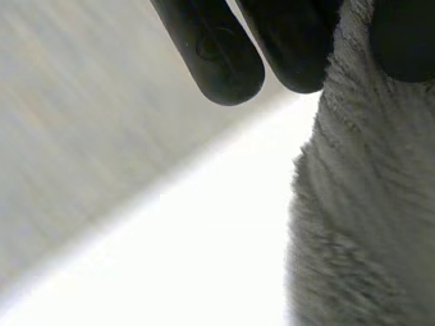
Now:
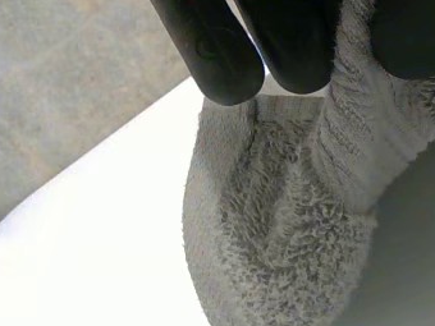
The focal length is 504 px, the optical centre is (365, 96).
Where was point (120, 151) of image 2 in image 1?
[55, 274]
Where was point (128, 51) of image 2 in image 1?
[67, 152]
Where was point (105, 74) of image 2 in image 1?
[38, 177]
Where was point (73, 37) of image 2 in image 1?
[3, 138]
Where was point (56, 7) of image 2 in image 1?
out of view
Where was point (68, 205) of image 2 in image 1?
out of view
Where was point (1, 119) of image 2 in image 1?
out of view
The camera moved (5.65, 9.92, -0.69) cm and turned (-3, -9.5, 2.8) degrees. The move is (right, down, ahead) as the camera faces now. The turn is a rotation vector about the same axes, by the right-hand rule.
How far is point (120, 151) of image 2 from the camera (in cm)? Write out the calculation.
Match in image 1: (55, 274)
Lens distortion: too large to triangulate
Estimated depth ≈ 54.0 cm
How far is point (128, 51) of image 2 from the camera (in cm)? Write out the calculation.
Match in image 1: (67, 152)
Lens distortion: small
Without the rotation = (67, 152) rotated by (3, 9.5, -2.8) degrees = (174, 133)
Parallax in y = 133 - 51 = 82 px
Pixels from centre = 133 - 96 = 37 px
Depth = (focal length × move down - pixels from centre × move ahead) / parallax = (504 × 9.92 - 37 × (-0.69)) / 82 = (4999.68 - (-25.53)) / 82 = 5025.21 / 82 = 61.3 cm
